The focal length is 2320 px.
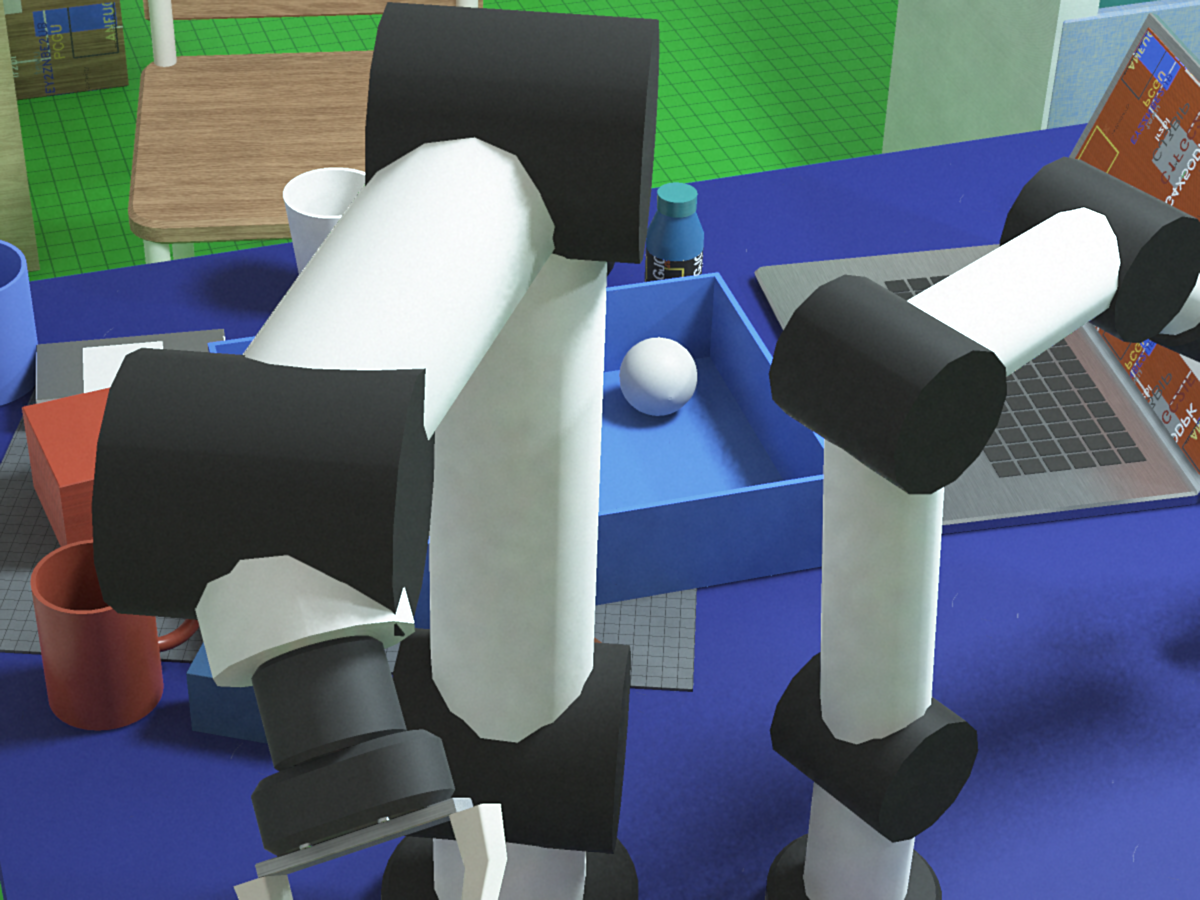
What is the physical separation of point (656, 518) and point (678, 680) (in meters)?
0.107

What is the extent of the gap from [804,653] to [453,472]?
46.9cm

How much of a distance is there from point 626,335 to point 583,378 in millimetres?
662

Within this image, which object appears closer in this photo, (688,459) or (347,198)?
(688,459)

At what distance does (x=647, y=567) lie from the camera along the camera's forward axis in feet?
4.982

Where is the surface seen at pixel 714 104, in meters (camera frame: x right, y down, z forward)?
(0.190, -0.572, 3.837)

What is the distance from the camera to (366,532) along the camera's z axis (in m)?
0.887

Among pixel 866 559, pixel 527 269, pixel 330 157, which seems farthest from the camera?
pixel 330 157

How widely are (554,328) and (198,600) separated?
0.218 metres

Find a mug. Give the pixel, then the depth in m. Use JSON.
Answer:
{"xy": [95, 646], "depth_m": 1.378}

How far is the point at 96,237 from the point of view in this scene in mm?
3448

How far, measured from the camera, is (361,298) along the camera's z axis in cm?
93.7

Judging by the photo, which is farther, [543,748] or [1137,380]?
[1137,380]

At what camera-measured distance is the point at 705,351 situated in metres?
1.756

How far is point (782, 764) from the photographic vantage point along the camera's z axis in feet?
4.631

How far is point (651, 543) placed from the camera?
1507 mm

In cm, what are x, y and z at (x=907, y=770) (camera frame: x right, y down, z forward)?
(15.6, 16.2, 117.4)

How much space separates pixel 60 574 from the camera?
141.8cm
